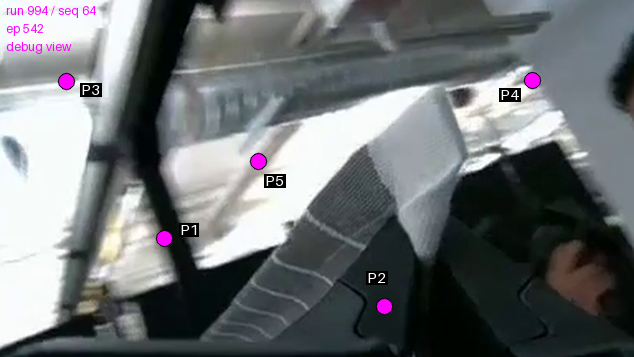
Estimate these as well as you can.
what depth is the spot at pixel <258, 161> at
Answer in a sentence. From where the picture was taken, the spot at pixel <258, 161> is about 3.5 m away.
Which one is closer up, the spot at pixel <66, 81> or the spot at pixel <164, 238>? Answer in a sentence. Of the spot at pixel <66, 81> and the spot at pixel <164, 238>, the camera is closer to the spot at pixel <164, 238>.
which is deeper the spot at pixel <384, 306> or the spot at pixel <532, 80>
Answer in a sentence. Between the spot at pixel <532, 80> and the spot at pixel <384, 306>, the one that lies farther from the camera is the spot at pixel <532, 80>.
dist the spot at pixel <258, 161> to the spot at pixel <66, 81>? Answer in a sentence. The segment joining the spot at pixel <258, 161> and the spot at pixel <66, 81> has a length of 1.3 m.
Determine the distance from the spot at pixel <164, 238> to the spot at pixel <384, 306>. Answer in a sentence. Measured in 3D, the distance from the spot at pixel <164, 238> to the spot at pixel <384, 306> is 0.7 m.
